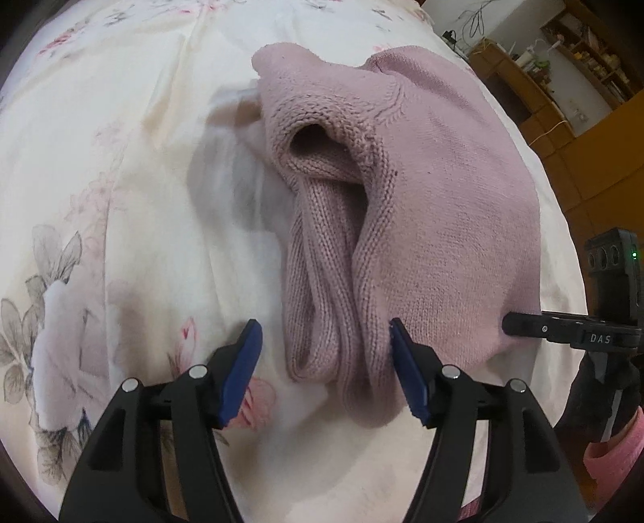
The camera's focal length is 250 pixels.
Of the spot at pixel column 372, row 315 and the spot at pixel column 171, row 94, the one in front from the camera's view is the spot at pixel column 372, row 315.
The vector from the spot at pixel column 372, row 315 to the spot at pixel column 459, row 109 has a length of 0.18 m.
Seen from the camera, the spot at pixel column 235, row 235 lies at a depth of 0.12 m.
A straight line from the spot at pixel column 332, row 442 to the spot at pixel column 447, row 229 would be 0.13 m long.
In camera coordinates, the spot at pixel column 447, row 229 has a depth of 0.11 m.
